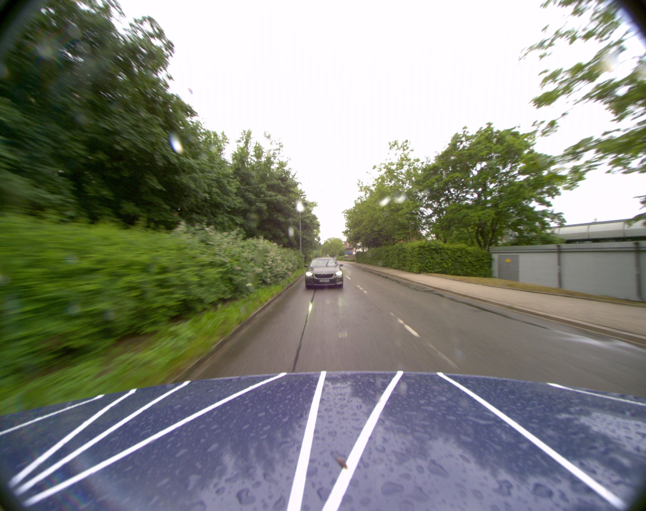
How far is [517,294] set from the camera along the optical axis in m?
8.83

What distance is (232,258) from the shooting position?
6889 mm

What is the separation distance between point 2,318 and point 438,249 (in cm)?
1917

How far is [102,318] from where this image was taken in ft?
9.84

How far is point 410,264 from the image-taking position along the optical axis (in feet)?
61.6

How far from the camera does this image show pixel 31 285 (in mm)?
2788

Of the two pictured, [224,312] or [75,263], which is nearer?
[75,263]

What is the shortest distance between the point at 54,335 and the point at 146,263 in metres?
1.48

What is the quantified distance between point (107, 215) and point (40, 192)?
81.2 inches

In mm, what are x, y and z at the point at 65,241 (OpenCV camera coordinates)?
(-4269, -277, 3741)

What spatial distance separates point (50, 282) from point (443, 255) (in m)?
19.2

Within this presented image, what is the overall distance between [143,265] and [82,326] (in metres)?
1.34

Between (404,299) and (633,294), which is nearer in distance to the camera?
(404,299)

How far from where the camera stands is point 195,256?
235 inches

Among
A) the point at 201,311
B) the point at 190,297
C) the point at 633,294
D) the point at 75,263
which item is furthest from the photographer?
the point at 633,294

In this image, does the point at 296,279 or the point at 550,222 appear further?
the point at 550,222

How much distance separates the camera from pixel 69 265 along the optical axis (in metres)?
3.23

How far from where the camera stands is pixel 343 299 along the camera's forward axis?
8744mm

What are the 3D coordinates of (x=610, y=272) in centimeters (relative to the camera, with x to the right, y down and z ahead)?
(1477, 76, 1169)

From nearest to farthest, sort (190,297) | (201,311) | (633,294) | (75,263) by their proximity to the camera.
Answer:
(75,263) → (190,297) → (201,311) → (633,294)

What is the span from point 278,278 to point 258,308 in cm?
467

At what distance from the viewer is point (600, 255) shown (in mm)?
12083

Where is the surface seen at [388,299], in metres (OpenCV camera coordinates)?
(2.48, 1.58, 8.71)
